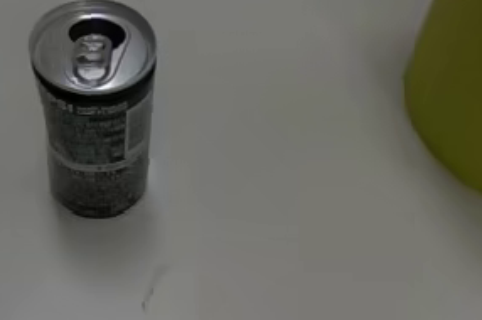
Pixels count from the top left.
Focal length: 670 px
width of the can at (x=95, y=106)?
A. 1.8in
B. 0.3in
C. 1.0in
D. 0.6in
A
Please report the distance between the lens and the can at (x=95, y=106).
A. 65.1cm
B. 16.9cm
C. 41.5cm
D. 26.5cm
D
